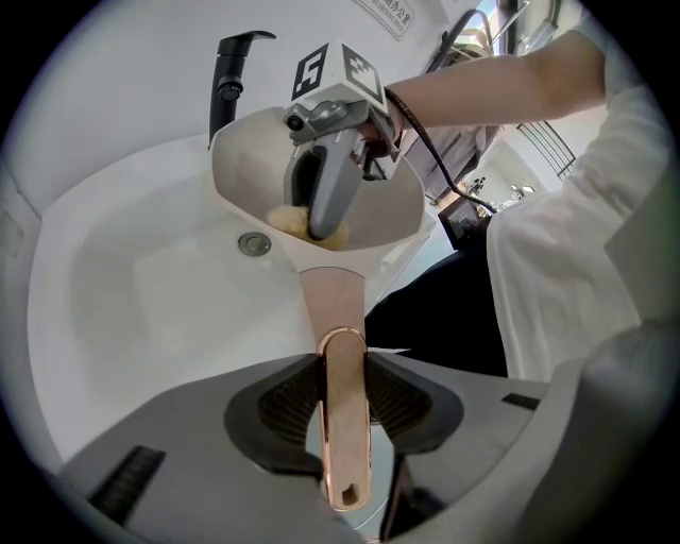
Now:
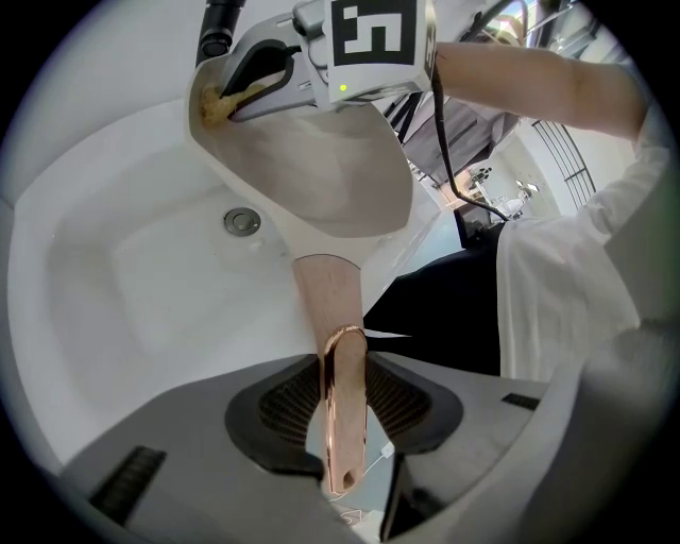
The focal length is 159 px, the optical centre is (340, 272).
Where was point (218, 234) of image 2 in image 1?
[233, 255]
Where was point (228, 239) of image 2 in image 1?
[243, 259]
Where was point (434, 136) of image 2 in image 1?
[423, 153]
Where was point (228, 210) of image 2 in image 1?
[242, 234]
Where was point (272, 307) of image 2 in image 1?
[283, 318]
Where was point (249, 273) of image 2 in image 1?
[261, 288]
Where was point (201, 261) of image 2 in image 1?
[217, 278]
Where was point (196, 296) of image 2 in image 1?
[212, 309]
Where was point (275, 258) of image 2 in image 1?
[285, 274]
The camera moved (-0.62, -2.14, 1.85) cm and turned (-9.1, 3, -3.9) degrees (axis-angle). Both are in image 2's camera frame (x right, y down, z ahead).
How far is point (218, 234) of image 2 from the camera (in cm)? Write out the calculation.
Match in image 1: (233, 255)
Lens distortion: too large to triangulate
Depth by eye ≈ 19.7 cm
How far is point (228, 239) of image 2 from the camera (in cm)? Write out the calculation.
Match in image 1: (243, 259)
Lens distortion: too large to triangulate
Depth by eye ≈ 20.1 cm
